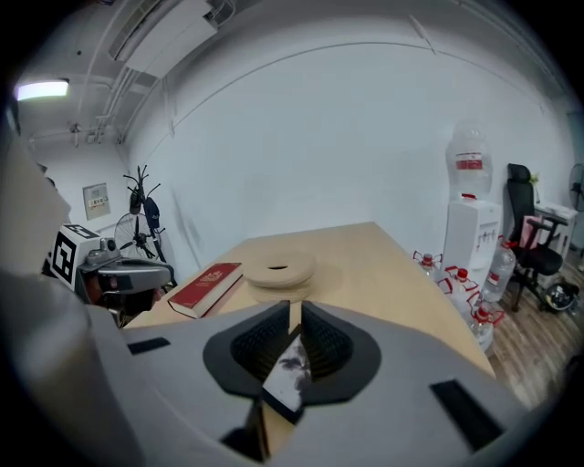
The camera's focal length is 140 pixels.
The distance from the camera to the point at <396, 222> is 820 mm.
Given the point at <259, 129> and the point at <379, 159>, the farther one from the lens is the point at <259, 129>.
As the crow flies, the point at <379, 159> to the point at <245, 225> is 1115 mm.
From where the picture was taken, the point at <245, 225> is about 1132 mm away.
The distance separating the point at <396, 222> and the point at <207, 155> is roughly 1614 mm.
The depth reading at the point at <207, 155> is 1012 mm.
